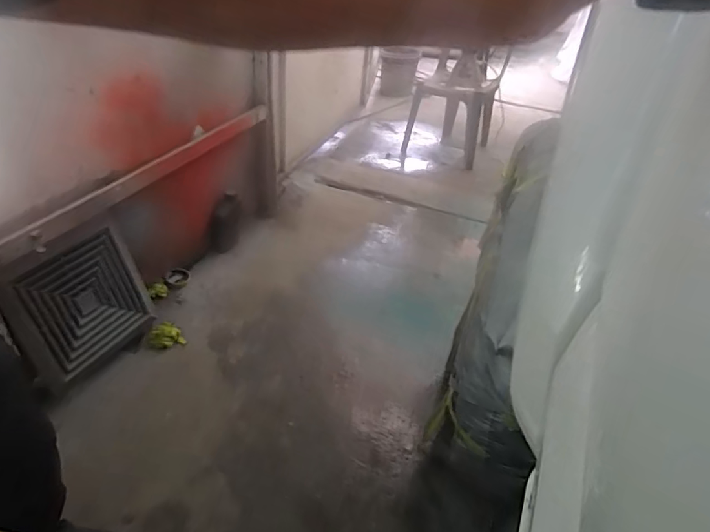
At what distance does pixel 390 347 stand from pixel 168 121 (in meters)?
0.989

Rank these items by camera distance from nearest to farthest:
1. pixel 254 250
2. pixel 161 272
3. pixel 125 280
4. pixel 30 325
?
pixel 30 325, pixel 125 280, pixel 161 272, pixel 254 250

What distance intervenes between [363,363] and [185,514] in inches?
26.24

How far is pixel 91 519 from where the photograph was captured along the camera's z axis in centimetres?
97.6

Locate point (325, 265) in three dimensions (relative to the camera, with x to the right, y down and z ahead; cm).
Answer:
(-12.5, -0.3, 189.9)

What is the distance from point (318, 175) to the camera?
8.764 feet

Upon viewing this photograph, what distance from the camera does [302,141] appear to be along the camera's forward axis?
2.724 metres

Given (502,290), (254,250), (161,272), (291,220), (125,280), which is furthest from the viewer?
(291,220)

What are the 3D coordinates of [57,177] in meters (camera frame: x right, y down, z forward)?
(-0.728, -0.216, 1.072)

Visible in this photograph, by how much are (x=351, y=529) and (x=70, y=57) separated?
124.8 centimetres

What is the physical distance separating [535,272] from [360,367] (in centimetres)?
78.4

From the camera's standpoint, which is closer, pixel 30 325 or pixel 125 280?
pixel 30 325

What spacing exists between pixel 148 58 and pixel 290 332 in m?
0.912

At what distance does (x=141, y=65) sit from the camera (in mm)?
1189

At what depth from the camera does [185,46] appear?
4.368ft

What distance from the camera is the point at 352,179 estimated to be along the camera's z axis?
8.771 feet

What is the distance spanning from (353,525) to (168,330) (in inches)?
30.82

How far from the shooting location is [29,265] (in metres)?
1.048

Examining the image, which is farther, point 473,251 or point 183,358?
point 473,251

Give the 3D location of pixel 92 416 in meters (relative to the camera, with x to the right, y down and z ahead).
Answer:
(-0.707, 0.406, 1.188)

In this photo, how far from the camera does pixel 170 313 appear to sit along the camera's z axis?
154.1cm

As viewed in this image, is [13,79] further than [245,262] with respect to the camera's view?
No

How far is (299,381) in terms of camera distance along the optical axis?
4.533ft
